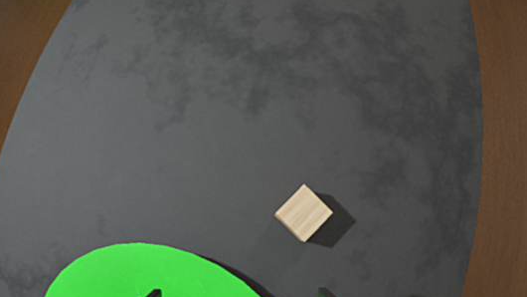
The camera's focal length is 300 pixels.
Before approaching the block, how far must I move horizontally and vertically to be lined up (m)? Reply in plain English. 0.04 meters to the right and 0.02 meters up in the tool frame.
Before approaching the point at column 391, row 117, how far must I move horizontally and vertically to be lined up (m)? Reply in plain English. 0.14 meters to the right and 0.10 meters up in the tool frame.
What advance is still needed to bring the fingertips level with the block (m)? Tell me briefly. The block is 0.07 meters ahead.
